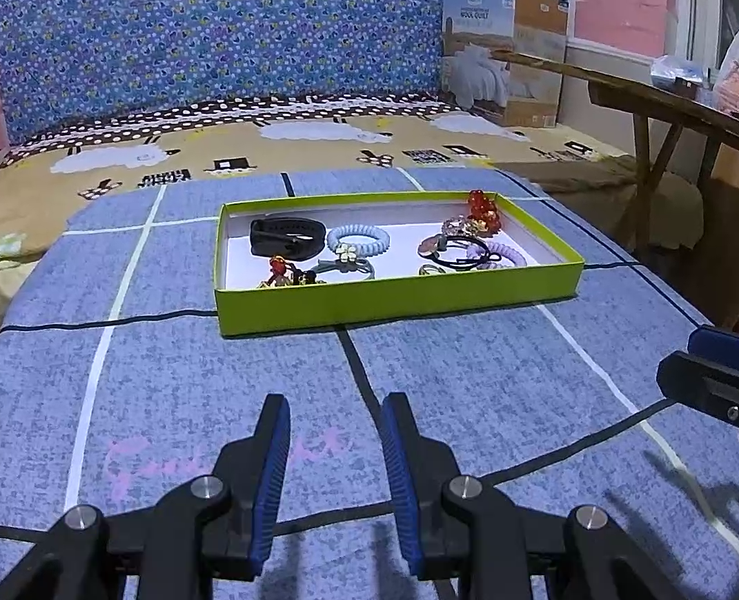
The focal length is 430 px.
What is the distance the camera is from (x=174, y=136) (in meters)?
1.003

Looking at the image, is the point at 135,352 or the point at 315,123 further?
the point at 315,123

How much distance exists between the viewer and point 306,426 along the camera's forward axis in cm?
20.5

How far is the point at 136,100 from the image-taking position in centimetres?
117.9

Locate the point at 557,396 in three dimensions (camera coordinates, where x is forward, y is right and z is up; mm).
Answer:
(234, 114, -57)

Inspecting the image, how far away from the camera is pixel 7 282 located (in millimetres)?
440

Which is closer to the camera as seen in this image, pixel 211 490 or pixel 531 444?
pixel 211 490

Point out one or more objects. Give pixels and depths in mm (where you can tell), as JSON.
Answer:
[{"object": "red bead bracelet", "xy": [481, 207]}, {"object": "shallow green tray", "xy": [395, 297], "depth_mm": 273}, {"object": "wooden rail", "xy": [718, 125]}, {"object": "cardboard box", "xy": [537, 27], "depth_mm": 1148}, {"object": "black band", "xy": [277, 234]}, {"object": "light blue coil tie", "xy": [358, 239]}]

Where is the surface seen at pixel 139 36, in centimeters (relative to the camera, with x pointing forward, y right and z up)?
(106.1, -74.9, 88.6)

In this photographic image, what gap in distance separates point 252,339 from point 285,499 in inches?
4.51

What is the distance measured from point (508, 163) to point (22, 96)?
1558mm

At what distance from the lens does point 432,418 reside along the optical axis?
215 mm

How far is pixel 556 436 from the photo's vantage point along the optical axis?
207mm

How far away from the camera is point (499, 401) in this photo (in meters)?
0.230

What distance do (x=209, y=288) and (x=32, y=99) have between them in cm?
141.6

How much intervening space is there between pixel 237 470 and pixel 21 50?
64.60 inches

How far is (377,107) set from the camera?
137.1 cm

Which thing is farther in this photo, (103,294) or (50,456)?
(103,294)
